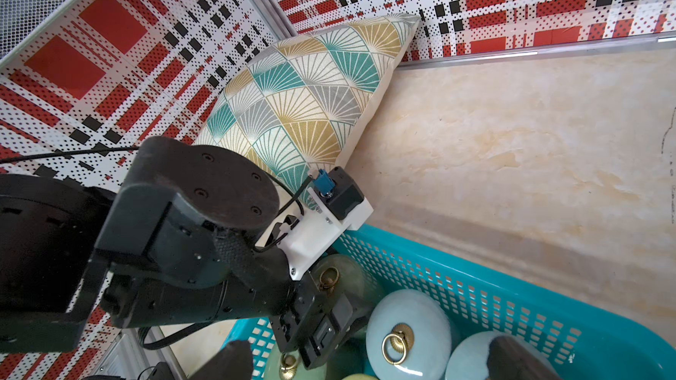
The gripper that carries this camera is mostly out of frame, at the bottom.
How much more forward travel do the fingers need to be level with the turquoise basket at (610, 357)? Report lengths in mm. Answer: It's 54 mm.
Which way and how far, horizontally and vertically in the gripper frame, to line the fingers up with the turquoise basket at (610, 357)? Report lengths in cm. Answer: It's 16.5 cm right and 7.2 cm down in the gripper's frame.
